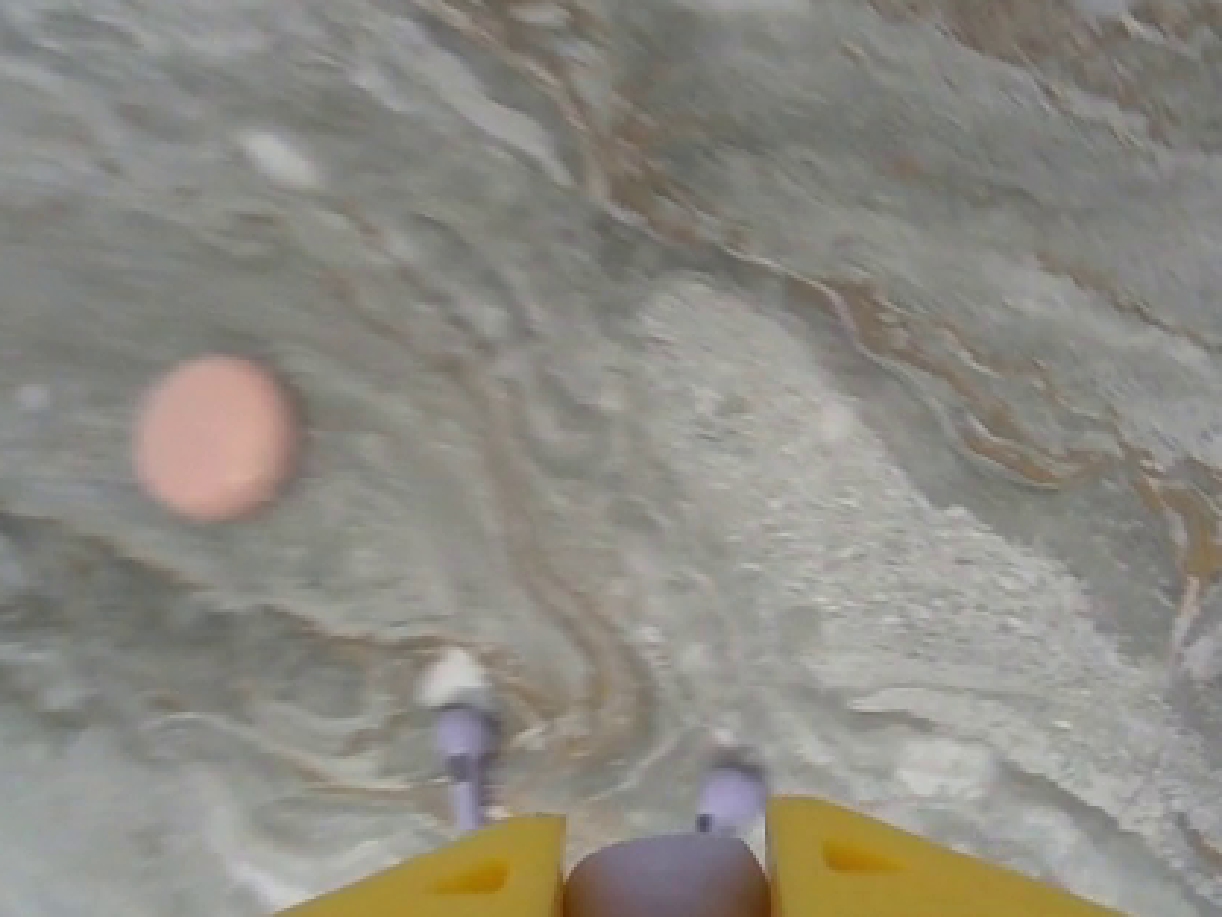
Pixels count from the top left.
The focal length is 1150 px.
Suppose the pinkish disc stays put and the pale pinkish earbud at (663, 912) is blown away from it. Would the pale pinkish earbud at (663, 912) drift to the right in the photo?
yes
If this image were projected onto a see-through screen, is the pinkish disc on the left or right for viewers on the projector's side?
left
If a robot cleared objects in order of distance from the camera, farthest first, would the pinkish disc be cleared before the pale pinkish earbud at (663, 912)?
yes
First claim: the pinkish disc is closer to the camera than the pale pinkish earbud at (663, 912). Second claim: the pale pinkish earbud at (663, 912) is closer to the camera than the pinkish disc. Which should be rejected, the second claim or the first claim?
the first claim
